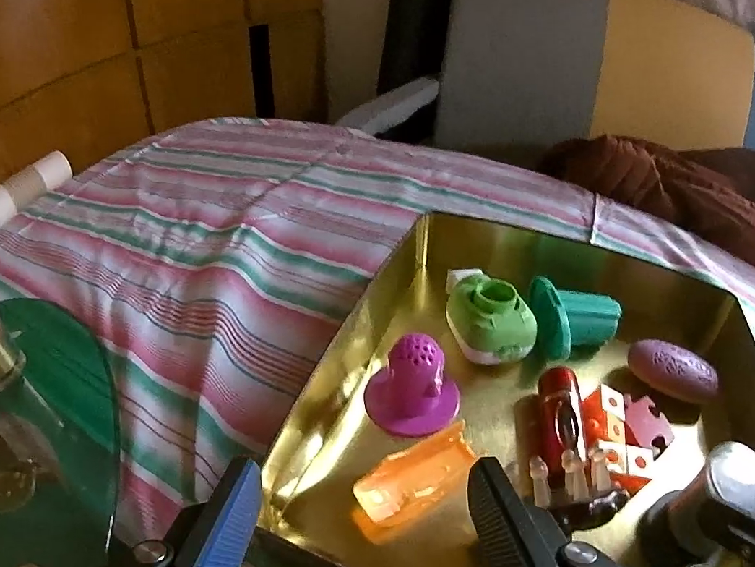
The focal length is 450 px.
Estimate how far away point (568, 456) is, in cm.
19.6
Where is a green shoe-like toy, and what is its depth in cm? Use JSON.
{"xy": [490, 314], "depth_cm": 26.1}
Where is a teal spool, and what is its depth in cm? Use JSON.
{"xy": [576, 314], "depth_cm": 27.1}
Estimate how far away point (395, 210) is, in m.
0.439
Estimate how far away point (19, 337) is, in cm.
32.2
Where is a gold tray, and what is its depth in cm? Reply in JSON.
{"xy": [738, 364], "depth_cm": 24.3}
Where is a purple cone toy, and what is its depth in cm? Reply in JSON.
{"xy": [414, 380], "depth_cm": 23.3}
